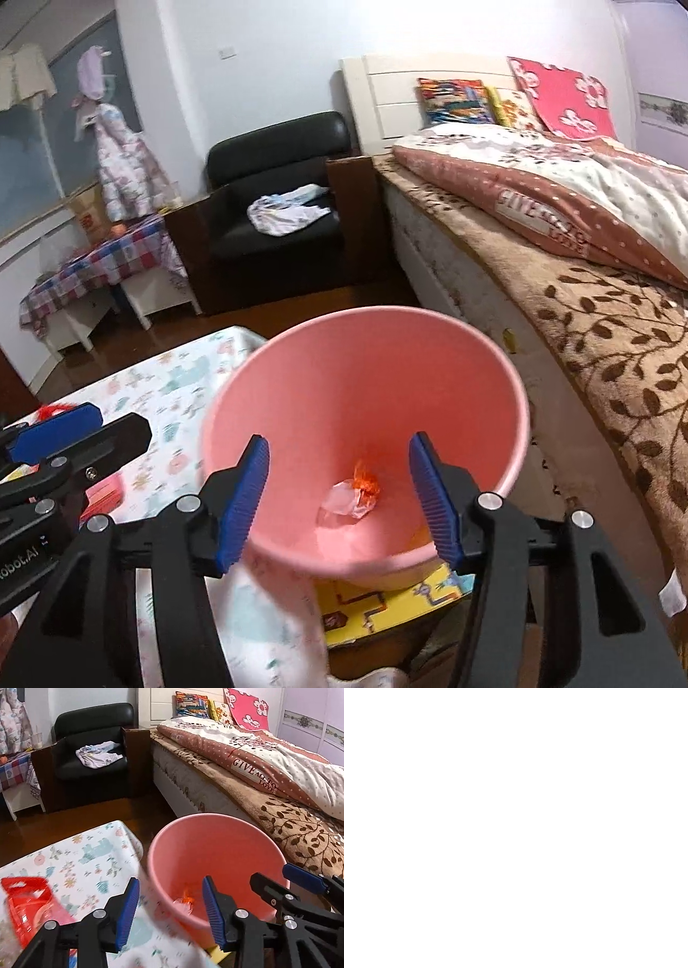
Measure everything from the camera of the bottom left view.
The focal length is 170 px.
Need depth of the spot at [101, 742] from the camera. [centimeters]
133.5 centimeters
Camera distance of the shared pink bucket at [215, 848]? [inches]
13.9 inches
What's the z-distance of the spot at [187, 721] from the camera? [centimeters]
117.7 centimeters
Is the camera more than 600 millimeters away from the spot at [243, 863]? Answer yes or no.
no
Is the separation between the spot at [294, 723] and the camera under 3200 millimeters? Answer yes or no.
yes
